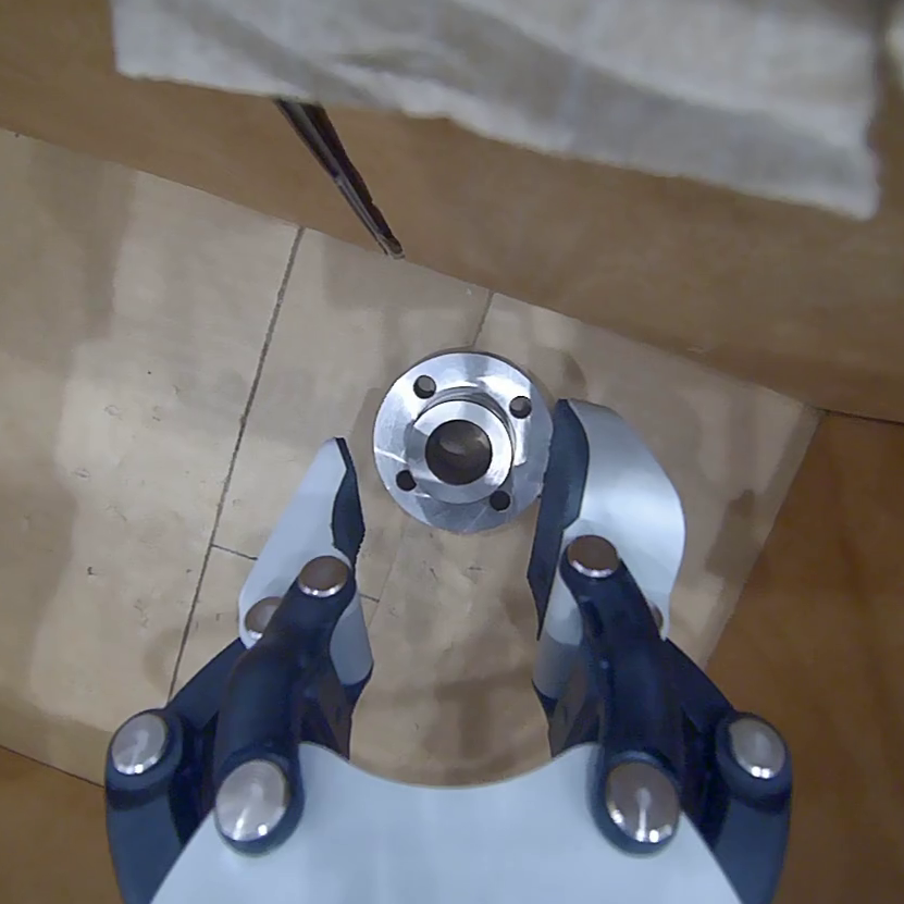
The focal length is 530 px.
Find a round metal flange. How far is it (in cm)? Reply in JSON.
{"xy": [459, 455], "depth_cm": 16.1}
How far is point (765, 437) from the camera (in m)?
0.169
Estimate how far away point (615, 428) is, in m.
0.109
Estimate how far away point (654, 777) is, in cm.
5.8
